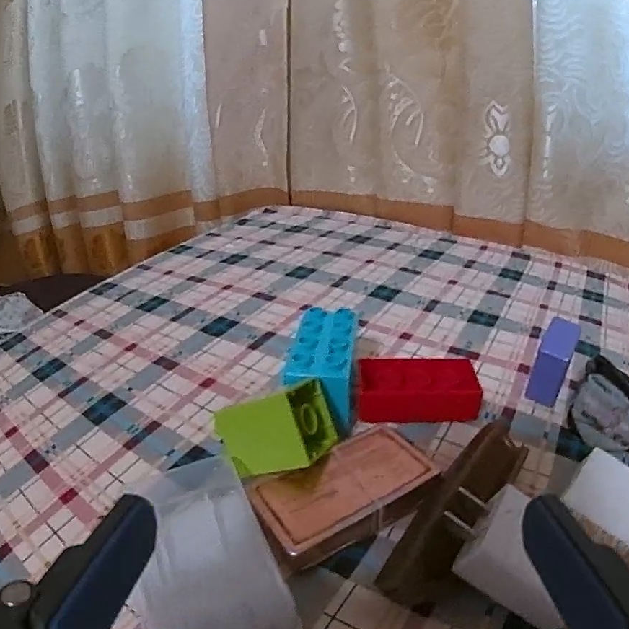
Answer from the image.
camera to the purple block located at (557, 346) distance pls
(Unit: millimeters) Around 221 millimeters
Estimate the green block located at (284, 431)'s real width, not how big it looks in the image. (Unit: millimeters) Around 31 millimeters
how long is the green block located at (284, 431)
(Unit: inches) Around 1.9 inches
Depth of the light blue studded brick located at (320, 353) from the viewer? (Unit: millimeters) Around 216 millimeters
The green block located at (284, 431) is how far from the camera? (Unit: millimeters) Around 171 millimeters
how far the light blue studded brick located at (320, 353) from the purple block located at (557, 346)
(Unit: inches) Around 5.1 inches
